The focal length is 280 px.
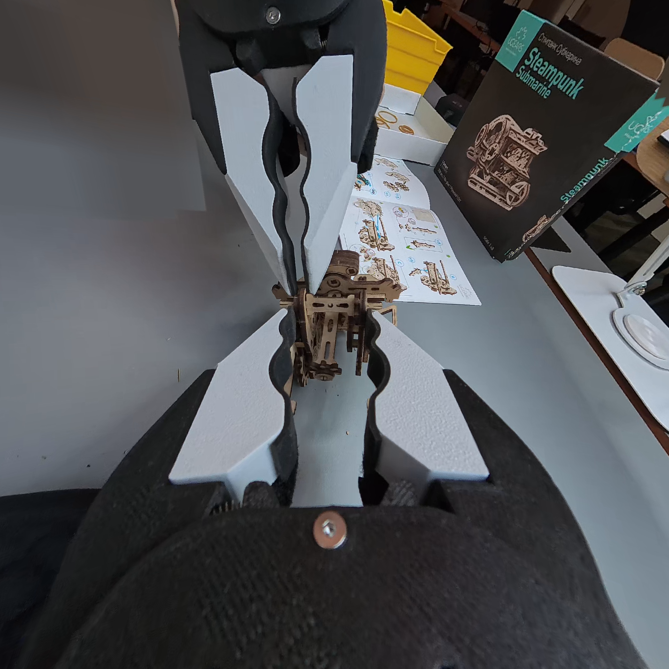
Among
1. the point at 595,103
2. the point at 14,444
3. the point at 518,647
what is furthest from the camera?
the point at 595,103

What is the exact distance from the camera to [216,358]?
0.584 ft

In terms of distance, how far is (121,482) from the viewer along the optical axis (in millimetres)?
62

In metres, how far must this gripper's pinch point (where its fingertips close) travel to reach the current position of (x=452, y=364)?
0.134

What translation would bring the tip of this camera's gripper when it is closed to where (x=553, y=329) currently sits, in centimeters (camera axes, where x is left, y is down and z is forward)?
(-23.9, 0.8, 15.2)

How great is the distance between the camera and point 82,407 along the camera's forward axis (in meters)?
0.143

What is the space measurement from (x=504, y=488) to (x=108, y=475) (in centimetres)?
16.4

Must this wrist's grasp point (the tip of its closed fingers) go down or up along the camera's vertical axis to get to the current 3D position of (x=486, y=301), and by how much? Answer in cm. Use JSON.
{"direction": "up", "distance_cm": 2.1}

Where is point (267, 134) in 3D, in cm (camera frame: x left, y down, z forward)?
(3.1, -9.0, 12.7)

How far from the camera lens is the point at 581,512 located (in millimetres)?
197

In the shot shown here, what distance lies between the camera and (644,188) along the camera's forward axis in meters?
1.541

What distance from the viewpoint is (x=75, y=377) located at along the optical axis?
149mm

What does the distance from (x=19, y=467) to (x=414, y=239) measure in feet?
1.115

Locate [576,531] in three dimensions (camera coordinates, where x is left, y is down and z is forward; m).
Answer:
(-0.046, 0.037, 0.053)

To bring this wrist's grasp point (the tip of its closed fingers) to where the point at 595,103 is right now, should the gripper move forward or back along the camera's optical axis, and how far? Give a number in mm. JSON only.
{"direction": "forward", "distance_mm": 89}

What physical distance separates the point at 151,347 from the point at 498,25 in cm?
286.8

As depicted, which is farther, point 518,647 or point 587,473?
point 587,473

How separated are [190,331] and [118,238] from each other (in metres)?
0.094

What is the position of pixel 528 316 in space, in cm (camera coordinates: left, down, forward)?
(-20.9, -1.9, 30.3)

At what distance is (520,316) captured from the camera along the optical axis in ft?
0.978

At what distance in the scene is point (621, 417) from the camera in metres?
0.262

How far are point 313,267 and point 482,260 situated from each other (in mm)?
275

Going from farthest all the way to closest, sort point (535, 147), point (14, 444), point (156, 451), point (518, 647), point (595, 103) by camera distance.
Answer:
point (535, 147), point (595, 103), point (14, 444), point (156, 451), point (518, 647)

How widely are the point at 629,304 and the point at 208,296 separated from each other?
1.670 feet

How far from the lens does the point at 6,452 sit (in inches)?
4.96

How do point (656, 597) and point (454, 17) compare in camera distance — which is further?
point (454, 17)

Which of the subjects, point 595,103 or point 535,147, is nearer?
point 595,103
